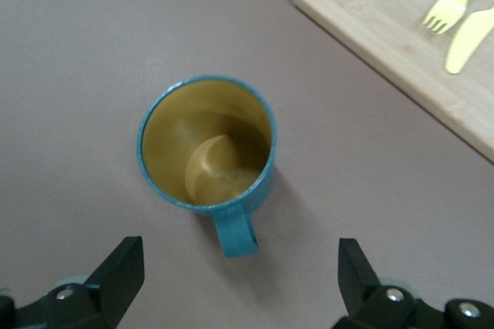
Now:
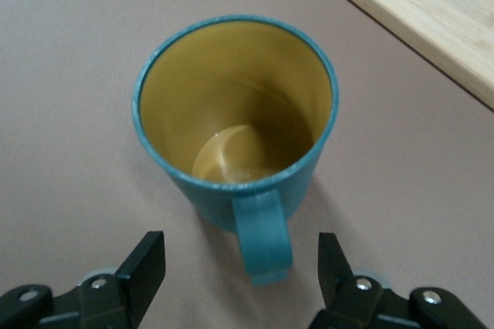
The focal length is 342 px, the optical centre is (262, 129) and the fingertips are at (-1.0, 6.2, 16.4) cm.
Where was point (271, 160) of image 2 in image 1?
[244, 161]
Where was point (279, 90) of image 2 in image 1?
[242, 113]
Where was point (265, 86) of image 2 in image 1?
[230, 111]
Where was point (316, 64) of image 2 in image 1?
[259, 103]
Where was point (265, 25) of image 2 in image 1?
[222, 81]
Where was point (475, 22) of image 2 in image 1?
[403, 28]
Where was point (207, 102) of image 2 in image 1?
[188, 128]
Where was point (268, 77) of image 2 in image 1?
[231, 107]
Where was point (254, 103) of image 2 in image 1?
[225, 121]
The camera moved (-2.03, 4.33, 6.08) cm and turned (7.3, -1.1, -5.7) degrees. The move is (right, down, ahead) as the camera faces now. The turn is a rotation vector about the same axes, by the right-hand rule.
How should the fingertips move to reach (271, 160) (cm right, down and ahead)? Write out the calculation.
Same point in image 1: (244, 161)
Lens distortion: small
Corrected for the turn = (244, 161) rotated by (-7.3, 1.1, 5.7) degrees = (245, 204)
Shift in y = 204 − 160 = 44 px
Pixels from centre = 204 − 129 = 75 px
Depth = (focal length × move down − pixels from centre × move ahead) / shift = (342 × 4.33 − 75 × 6.08) / 44 = (1480.86 − 456) / 44 = 1024.86 / 44 = 23.3 cm
Right of the camera = (x − centre x) × depth / focal length = (271 − 262) × 23.3 / 342 = 0.6 cm
Down from the camera = (y − centre y) × depth / focal length = (160 − 129) × 23.3 / 342 = 2.1 cm
From the fingertips = (right, down, depth) − fingertips = (0.6, 2.1, 23.3) − (-1.0, 6.2, 16.4) = (1.6, -4.1, 6.9) cm
Is that point where the fingertips would close? no
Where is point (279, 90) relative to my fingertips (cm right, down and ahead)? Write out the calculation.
Same point in image 1: (242, 113)
Lens distortion: small
Corrected for the turn = (242, 113) rotated by (-7.3, 1.1, 5.7) degrees = (248, 155)
Shift in y = 155 − 90 = 65 px
Pixels from centre = 155 − 129 = 26 px
Depth = (focal length × move down − pixels from centre × move ahead) / shift = (342 × 4.33 − 26 × 6.08) / 65 = (1480.86 − 158.08) / 65 = 1322.78 / 65 = 20.4 cm
Right of the camera = (x − centre x) × depth / focal length = (279 − 262) × 20.4 / 342 = 1.0 cm
Down from the camera = (y − centre y) × depth / focal length = (90 − 129) × 20.4 / 342 = -2.3 cm
From the fingertips = (right, down, depth) − fingertips = (1.0, -2.3, 20.4) − (-1.0, 6.2, 16.4) = (2.0, -8.5, 4.0) cm
Is that point where the fingertips would close? no
